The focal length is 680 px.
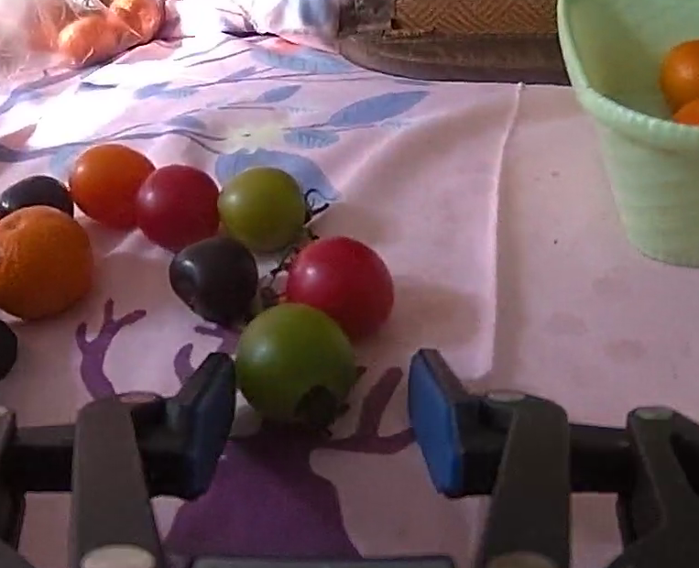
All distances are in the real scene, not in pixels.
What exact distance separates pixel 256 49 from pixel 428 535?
0.33 m

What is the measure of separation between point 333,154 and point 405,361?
116mm

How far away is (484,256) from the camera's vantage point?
0.667 ft

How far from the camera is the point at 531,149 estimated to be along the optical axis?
0.26 metres

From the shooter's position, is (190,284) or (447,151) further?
(447,151)

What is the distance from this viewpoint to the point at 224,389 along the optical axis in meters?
0.12

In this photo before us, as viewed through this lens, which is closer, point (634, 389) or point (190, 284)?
point (634, 389)

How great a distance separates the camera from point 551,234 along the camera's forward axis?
8.33 inches

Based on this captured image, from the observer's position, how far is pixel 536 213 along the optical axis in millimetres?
220

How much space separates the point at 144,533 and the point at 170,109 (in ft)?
0.93

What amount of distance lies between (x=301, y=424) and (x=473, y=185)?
0.12 meters

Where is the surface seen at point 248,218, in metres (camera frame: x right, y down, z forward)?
(-0.031, -0.020, 0.206)

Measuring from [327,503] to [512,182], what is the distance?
0.14 metres

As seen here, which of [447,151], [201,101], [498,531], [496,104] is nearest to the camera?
[498,531]

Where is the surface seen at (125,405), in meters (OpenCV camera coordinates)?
(-0.032, 0.018, 0.093)

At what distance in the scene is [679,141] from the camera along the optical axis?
15.4 centimetres

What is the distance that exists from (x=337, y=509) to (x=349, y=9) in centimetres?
33.8

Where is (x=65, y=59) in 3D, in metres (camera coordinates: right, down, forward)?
(-0.177, -0.137, 0.381)

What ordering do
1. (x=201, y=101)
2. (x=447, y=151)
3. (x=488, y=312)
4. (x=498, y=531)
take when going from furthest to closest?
1. (x=201, y=101)
2. (x=447, y=151)
3. (x=488, y=312)
4. (x=498, y=531)

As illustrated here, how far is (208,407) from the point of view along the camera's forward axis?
10.9 cm

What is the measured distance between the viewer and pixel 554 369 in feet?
0.55

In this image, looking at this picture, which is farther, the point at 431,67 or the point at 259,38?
the point at 259,38

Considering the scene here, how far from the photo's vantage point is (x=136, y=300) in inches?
7.92
